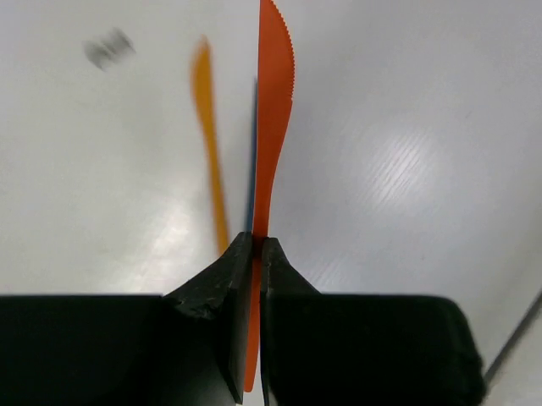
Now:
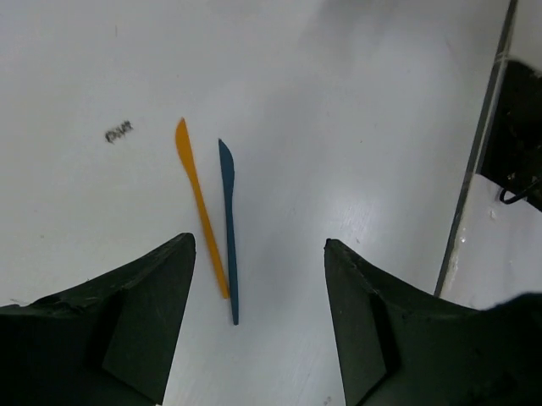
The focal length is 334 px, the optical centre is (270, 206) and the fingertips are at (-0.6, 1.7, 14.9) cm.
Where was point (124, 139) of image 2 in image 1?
[118, 63]
